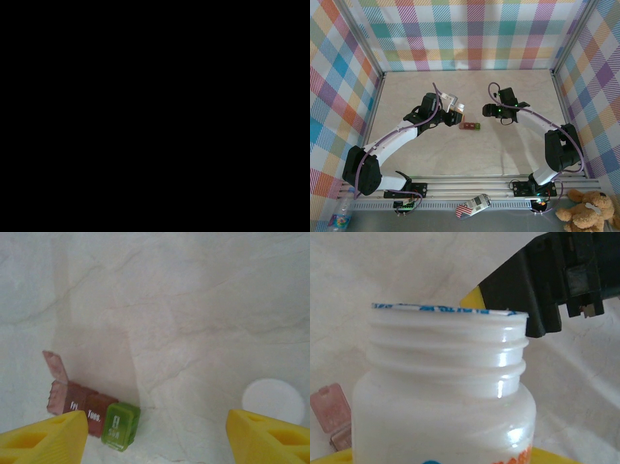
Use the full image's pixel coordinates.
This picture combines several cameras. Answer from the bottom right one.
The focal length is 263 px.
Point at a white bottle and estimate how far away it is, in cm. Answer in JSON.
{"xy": [444, 416], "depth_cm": 5.1}
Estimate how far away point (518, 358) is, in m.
0.060
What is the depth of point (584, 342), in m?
0.441
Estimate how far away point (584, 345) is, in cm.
43.9
